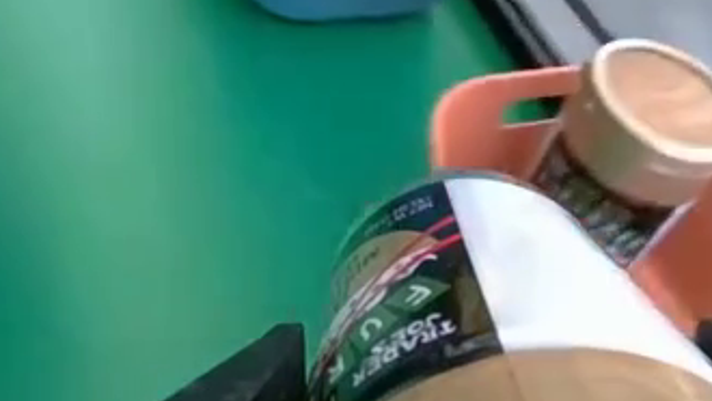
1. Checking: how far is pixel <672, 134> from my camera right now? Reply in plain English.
Maybe 22.5 cm.
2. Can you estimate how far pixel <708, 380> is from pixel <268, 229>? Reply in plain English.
I'd say 24.8 cm.
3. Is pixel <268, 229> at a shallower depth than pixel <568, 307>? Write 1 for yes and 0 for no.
0
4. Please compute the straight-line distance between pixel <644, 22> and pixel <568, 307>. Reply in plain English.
That's roughly 238.5 cm.
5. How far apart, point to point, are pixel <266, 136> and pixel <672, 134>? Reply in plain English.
Best guess: 18.7 cm.
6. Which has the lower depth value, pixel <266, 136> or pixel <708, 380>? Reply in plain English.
That's pixel <708, 380>.
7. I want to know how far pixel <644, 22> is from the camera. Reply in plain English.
220.4 cm, roughly.
